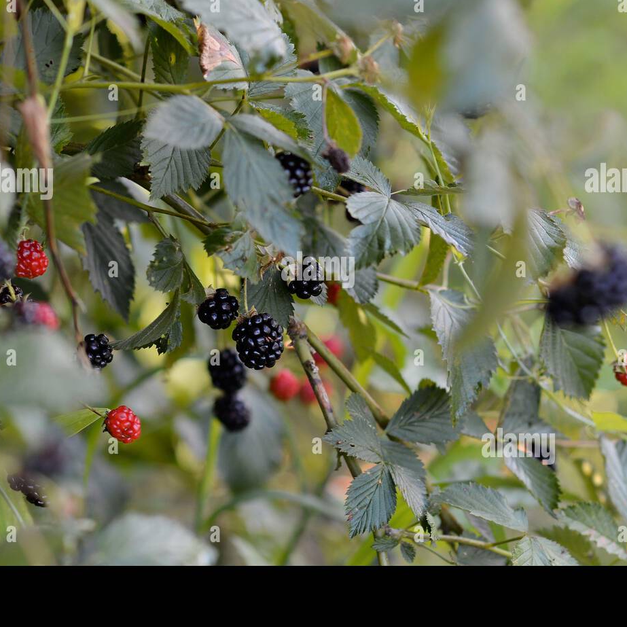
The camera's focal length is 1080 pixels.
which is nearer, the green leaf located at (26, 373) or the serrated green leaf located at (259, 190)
the green leaf
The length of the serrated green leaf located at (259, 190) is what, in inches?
roughly 2.9 in
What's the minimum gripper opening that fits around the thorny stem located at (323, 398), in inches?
roughly 0.2 in
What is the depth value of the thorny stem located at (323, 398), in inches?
roughly 19.9 in
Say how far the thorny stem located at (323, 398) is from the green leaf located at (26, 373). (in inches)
roughly 8.7 in
